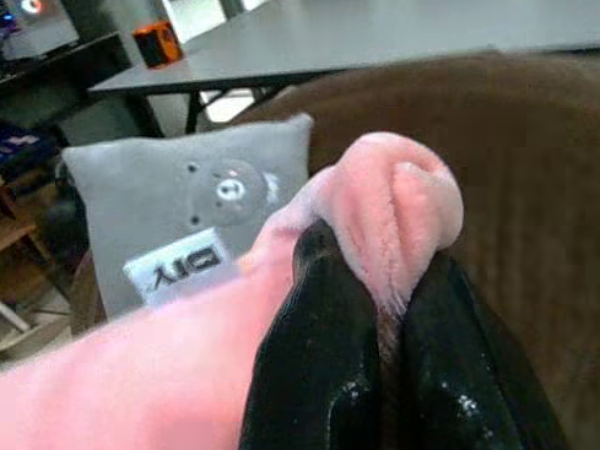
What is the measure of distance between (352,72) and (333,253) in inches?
22.52

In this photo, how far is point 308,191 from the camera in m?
0.09

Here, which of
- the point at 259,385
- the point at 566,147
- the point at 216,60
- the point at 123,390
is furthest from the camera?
the point at 216,60

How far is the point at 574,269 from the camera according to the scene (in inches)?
16.17

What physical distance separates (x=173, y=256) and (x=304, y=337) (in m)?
0.08

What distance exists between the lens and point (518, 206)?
0.44 metres

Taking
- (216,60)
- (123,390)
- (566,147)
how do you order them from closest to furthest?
(123,390)
(566,147)
(216,60)

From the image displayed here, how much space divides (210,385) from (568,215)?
39.5 centimetres

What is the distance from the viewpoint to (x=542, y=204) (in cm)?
42.5

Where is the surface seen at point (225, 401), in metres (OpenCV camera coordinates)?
(-0.014, 0.034, 0.099)

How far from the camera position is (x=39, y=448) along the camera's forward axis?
0.394 ft

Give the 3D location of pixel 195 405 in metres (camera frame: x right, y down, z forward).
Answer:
(-0.021, 0.036, 0.103)

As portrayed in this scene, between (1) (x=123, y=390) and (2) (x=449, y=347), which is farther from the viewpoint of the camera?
(1) (x=123, y=390)

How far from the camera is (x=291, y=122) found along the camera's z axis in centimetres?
51.9

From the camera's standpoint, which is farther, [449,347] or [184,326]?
[184,326]

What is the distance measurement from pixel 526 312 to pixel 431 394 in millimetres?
442

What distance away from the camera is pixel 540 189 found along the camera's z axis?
1.396ft

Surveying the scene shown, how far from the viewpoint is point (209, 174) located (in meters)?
0.50

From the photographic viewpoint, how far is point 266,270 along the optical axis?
0.368 feet

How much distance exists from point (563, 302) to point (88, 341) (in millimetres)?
407

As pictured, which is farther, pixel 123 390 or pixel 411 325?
pixel 123 390

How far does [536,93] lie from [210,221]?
0.33 meters

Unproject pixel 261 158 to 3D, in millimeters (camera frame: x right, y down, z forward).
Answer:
(-37, -66, 501)
